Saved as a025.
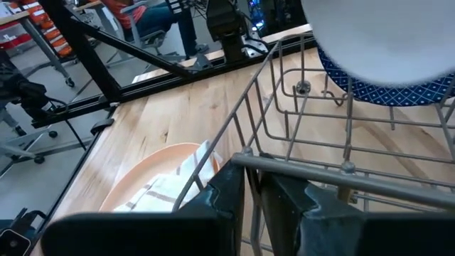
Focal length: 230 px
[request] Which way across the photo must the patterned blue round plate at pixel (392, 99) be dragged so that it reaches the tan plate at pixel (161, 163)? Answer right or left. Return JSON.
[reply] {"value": "left"}
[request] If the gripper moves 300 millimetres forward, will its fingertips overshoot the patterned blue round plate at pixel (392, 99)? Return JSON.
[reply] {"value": true}
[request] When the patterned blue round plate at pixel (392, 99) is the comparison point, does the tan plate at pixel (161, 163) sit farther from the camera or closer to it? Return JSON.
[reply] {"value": "farther"}
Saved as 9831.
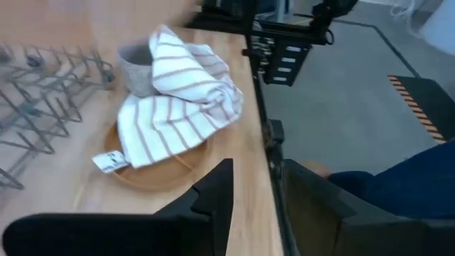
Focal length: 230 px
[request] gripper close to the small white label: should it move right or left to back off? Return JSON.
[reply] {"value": "right"}
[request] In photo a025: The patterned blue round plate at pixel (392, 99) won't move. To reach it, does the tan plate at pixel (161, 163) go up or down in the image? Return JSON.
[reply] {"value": "up"}
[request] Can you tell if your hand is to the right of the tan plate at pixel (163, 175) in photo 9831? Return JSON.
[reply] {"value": true}
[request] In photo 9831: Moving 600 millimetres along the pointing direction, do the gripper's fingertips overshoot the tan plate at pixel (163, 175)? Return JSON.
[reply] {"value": true}
